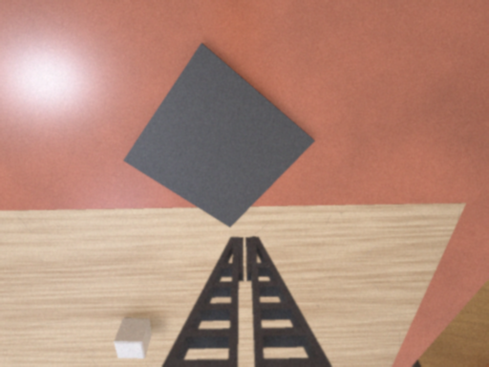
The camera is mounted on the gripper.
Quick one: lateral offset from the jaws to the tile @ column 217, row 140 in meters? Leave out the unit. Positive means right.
-0.020
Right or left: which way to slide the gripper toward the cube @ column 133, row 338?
left
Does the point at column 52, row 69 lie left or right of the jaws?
left
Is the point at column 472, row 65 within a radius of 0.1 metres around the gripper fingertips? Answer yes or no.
No
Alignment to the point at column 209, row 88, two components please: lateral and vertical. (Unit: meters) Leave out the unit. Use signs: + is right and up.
(-0.023, +0.036)
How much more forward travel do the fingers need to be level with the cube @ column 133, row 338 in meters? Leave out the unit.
0.087
